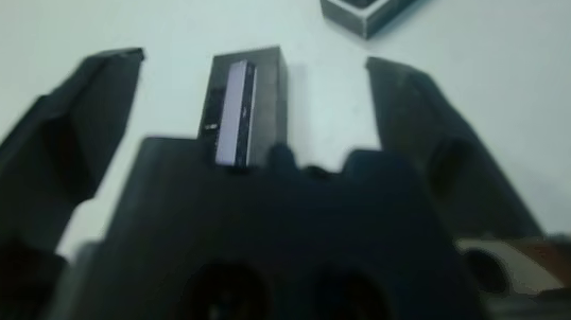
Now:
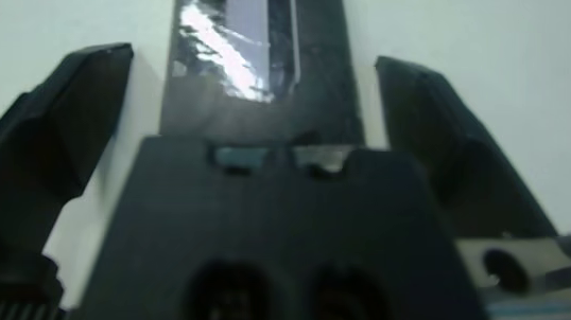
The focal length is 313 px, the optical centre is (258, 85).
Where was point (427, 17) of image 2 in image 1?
[353, 117]
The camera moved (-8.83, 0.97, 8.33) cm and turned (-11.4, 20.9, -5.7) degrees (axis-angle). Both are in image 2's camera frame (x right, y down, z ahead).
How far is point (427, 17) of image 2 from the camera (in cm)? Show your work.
Same point in image 1: (353, 117)
Lens distortion: small
With the camera's turn undone = (353, 117) rotated by (11.4, -20.9, 5.7) degrees = (235, 57)
Parallax in x = 235 - 427 = -192 px
Pixels from centre = 235 - 258 = -23 px
Depth = (focal length * move right - pixels from centre * move ahead) / parallax = (313 * (-8.83) - (-23) * 8.33) / (-192) = (-2763.79 - (-191.59)) / (-192) = -2572.2 / (-192) = 13.4 cm
